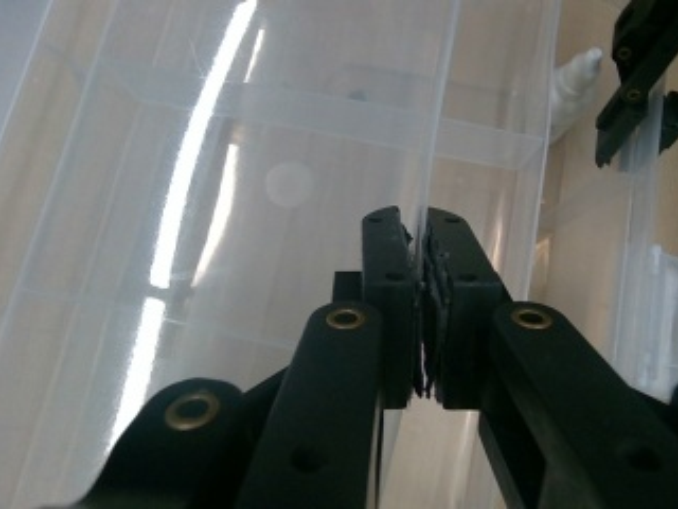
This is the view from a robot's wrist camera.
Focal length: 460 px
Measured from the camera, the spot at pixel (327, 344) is 7.2cm away.
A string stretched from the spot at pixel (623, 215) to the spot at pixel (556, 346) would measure 17.0cm.
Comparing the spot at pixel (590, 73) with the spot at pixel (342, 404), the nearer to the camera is the spot at pixel (342, 404).
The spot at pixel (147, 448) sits 5.7cm from the camera.
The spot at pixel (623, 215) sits 20.3cm from the camera.
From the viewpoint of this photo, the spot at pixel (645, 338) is 18.1cm away.
